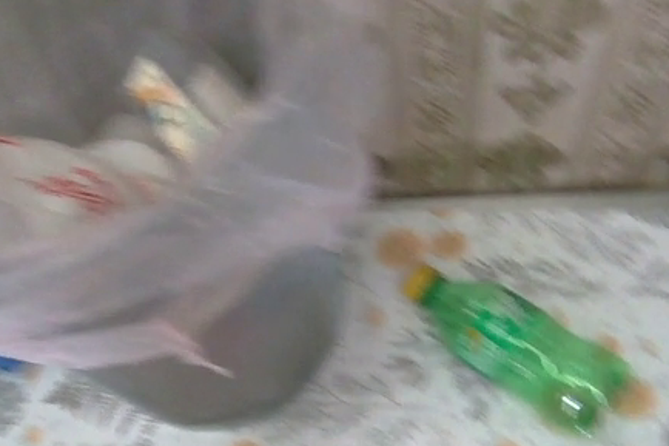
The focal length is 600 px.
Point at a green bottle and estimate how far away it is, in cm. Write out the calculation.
Position in the image: (494, 329)
Edges: (415, 271), (608, 405)
Size in the image = √((608 - 415)² + (405 - 271)²) = 235 px
True size ≈ 15.5 cm
Depth = focal length × true size / size in the image = 600 × 15.5 / 235 = 39.6 cm
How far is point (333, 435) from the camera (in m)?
0.446
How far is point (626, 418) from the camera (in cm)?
41.1
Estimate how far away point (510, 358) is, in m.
0.397
